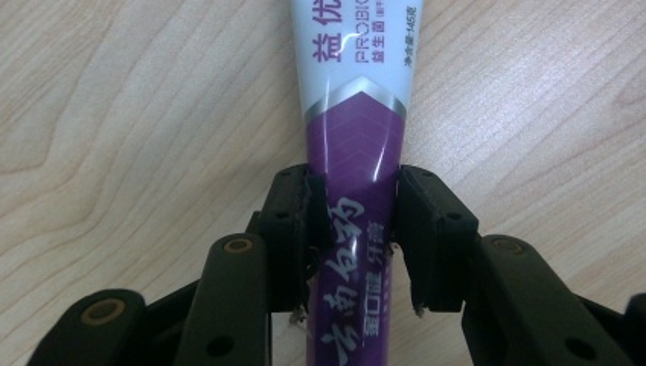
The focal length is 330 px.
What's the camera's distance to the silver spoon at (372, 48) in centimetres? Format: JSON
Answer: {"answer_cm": null}
Give me the direct distance from the purple-and-white toothpaste tube at (358, 99) to the surface at (137, 156). (Unit: centimetres) Format: JSON
Answer: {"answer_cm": 8.6}
